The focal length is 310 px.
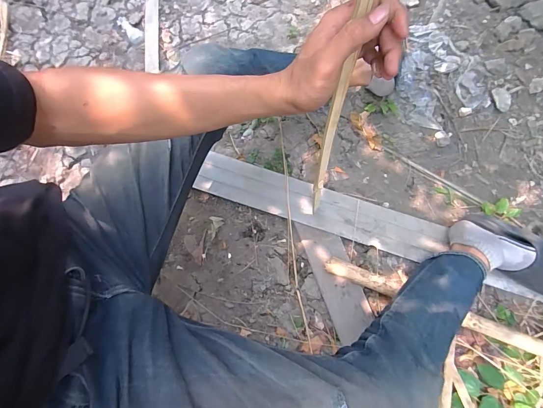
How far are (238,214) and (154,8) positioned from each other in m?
0.700

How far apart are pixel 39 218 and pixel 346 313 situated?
0.626 m

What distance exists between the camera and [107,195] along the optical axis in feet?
1.616

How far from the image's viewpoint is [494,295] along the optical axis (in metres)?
0.745

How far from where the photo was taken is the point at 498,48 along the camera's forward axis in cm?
88.8

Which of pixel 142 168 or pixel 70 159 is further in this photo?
pixel 70 159

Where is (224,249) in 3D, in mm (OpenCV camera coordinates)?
(-116, 114, 775)

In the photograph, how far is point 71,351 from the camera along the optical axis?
35.8 cm

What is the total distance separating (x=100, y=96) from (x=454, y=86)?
0.910 m

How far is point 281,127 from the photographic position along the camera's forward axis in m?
0.849

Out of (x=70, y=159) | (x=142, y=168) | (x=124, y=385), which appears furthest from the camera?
(x=70, y=159)

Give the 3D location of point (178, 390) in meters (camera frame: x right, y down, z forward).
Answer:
(-0.117, 0.235, 0.395)

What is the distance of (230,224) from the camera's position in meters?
0.797

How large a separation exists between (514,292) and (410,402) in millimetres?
513

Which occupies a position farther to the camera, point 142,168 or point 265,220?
point 265,220

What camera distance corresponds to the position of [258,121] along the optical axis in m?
0.862

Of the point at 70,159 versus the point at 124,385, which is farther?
the point at 70,159

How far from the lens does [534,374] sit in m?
0.682

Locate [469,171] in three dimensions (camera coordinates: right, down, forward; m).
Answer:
(0.521, -0.085, 0.826)

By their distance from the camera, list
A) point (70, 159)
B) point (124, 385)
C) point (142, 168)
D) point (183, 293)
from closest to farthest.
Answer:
point (124, 385) → point (142, 168) → point (183, 293) → point (70, 159)

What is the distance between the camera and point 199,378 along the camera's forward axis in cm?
41.4

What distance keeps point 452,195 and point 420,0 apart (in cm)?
61.2

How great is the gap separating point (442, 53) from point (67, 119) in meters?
0.970
